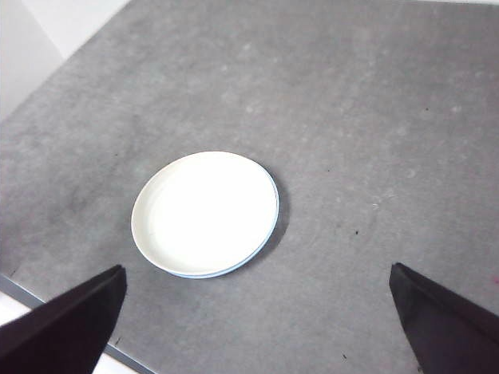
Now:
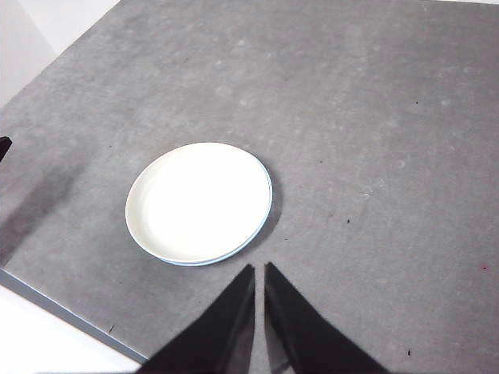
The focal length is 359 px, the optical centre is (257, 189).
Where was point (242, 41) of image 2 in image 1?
[248, 46]
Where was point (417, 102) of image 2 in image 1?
[427, 108]
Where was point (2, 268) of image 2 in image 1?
[8, 277]
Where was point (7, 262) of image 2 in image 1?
[14, 272]
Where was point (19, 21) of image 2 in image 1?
[26, 24]
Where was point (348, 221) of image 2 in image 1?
[356, 232]
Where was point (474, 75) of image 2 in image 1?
[486, 80]
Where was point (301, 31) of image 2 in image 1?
[307, 35]
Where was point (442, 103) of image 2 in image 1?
[453, 109]
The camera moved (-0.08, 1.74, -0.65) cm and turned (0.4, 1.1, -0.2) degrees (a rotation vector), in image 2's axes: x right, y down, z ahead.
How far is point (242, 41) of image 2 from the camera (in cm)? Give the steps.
Same point in image 1: (248, 46)
Lens distortion: small
Without the rotation = (248, 46) rotated by (-0.4, -1.1, 0.2) degrees = (242, 49)
Shift in y = 49 - 41 = 8 px, too small to triangulate
Estimated depth ~ 73.7 cm
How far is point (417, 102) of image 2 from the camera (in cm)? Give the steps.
Same point in image 1: (427, 108)
Lens distortion: small
Without the rotation = (427, 108) rotated by (-0.4, -1.1, 0.2) degrees = (419, 112)
Shift in y = 112 - 102 = 10 px
Pixels from centre = 112 - 189 = -77 px
Depth = (focal length * move down - pixels from centre * move ahead) / shift = (359 * 1.74 - (-77) * (-0.65)) / 10 = (624.66 - 50.05) / 10 = 574.61 / 10 = 57.5 cm
